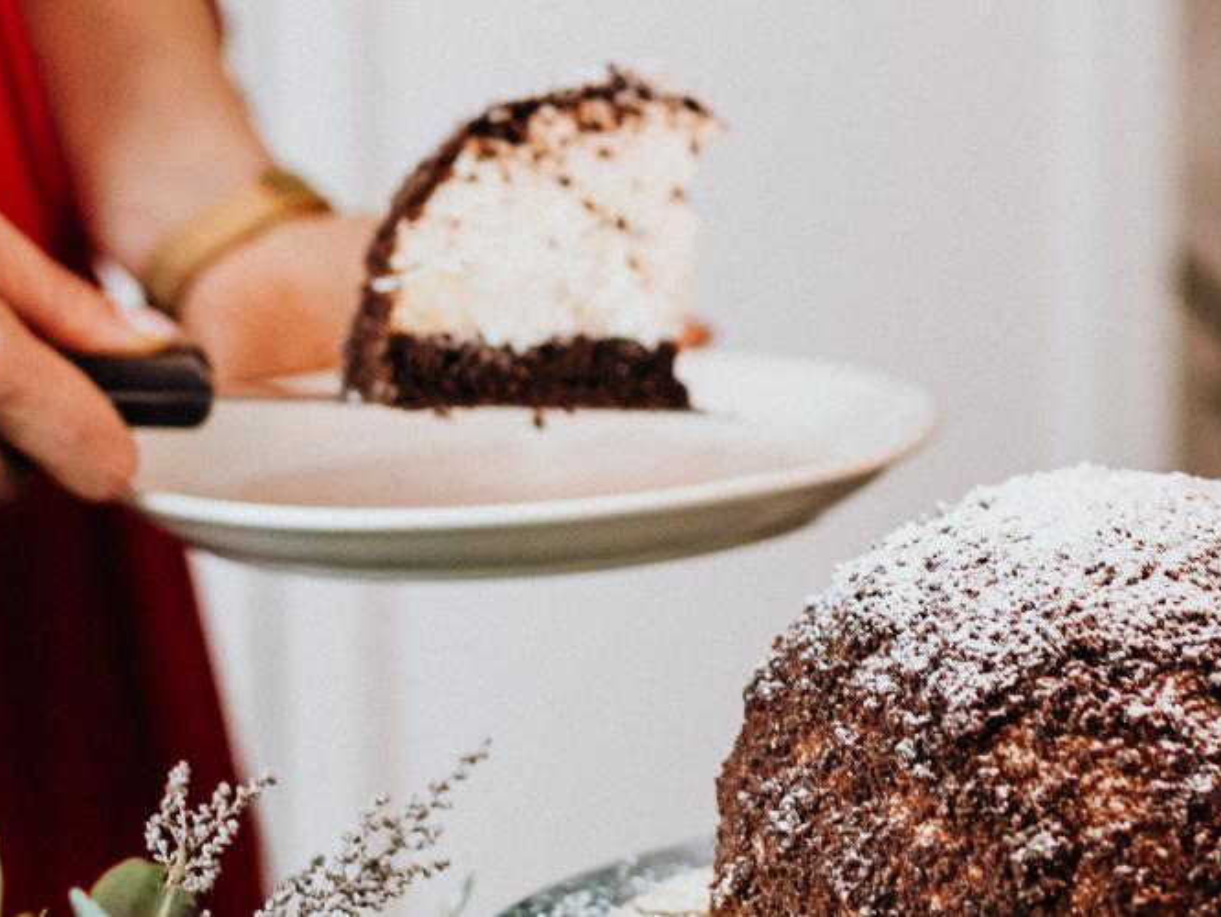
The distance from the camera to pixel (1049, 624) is 0.69 m.
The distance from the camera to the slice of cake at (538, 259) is 1.01 m.
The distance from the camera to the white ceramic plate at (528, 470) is 0.96 m.
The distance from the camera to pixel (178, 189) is 1.04 m.
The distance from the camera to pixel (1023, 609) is 0.69 m.
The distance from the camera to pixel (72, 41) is 1.04 m.
